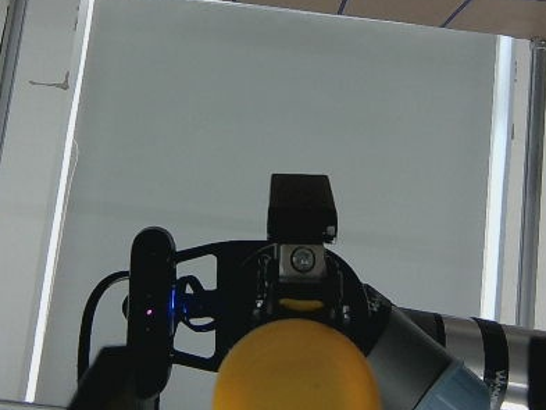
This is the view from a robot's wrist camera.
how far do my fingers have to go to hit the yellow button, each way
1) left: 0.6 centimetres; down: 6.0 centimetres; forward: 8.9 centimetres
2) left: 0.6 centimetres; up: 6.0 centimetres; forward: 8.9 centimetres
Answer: 1)
